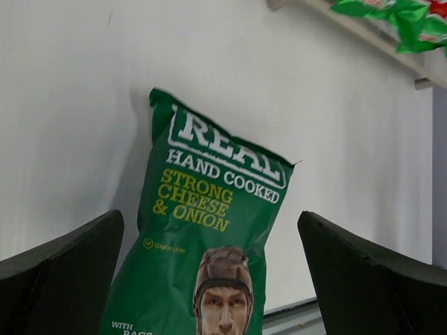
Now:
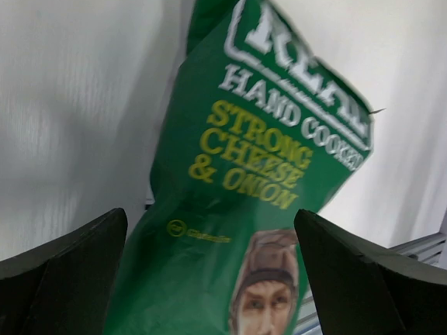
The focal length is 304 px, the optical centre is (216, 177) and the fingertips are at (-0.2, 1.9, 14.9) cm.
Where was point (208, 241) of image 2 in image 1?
[169, 251]
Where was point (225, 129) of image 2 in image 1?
[171, 183]
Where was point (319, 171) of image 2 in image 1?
[243, 204]
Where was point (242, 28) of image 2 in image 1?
[175, 129]
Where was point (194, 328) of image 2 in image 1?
[168, 313]
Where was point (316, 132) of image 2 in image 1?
[234, 180]
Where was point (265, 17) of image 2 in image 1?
[189, 121]
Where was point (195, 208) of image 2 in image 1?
[158, 230]
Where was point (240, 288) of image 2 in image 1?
[200, 288]
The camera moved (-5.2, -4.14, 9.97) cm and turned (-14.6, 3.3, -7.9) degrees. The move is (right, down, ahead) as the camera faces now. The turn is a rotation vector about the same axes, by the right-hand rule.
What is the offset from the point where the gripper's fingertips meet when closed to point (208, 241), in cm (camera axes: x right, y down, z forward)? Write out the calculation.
In image 1: (169, 251)
Lens distortion: small
Without the rotation = (169, 251) rotated by (14.6, -3.3, 7.9) degrees = (148, 165)
Shift in y = 165 − 241 = -76 px
Pixels from centre = 165 − 177 = -12 px
Depth = (focal length × move down − pixels from centre × move ahead) / shift = (304 × (-4.14) − (-12) × 9.97) / (-76) = (-1258.56 − (-119.64)) / (-76) = -1138.92 / (-76) = 15.0 cm
Right of the camera = (x − centre x) × depth / focal length = (208 − 216) × 15.0 / 304 = -0.4 cm
Down from the camera = (y − centre y) × depth / focal length = (241 − 177) × 15.0 / 304 = 3.2 cm
From the fingertips = (right, down, depth) − fingertips = (-0.4, 3.2, 15.0) − (-0.2, 1.9, 14.9) = (-0.2, 1.3, 0.1) cm
Between the fingers? yes
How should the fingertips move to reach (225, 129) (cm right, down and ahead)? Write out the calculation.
In image 1: (171, 183)
Lens distortion: small
Without the rotation = (171, 183) rotated by (14.6, -3.3, 7.9) degrees = (156, 96)
Shift in x = 156 − 225 = -69 px
Pixels from centre = 156 − 216 = -60 px
Depth = (focal length × move right − pixels from centre × move ahead) / shift = (304 × (-5.2) − (-60) × 9.97) / (-69) = (-1580.8 − (-598.2)) / (-69) = -982.6 / (-69) = 14.2 cm
Right of the camera = (x − centre x) × depth / focal length = (225 − 216) × 14.2 / 304 = 0.4 cm
Down from the camera = (y − centre y) × depth / focal length = (129 − 177) × 14.2 / 304 = -2.2 cm
From the fingertips = (right, down, depth) − fingertips = (0.4, -2.2, 14.2) − (-0.2, 1.9, 14.9) = (0.6, -4.1, -0.7) cm
Between the fingers? no
